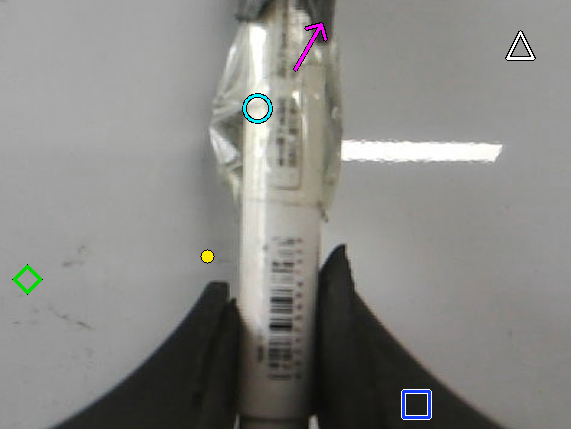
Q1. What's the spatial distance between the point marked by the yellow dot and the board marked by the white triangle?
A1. about 4 inches

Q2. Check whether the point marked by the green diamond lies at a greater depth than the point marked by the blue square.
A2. yes

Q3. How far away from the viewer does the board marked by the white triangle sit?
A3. about 6 inches

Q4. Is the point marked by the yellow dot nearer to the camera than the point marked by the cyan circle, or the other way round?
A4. the point marked by the cyan circle

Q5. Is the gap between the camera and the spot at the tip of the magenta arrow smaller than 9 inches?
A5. yes

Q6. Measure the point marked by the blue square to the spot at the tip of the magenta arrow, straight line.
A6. about 3 inches

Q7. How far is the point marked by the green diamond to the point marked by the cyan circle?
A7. about 3 inches

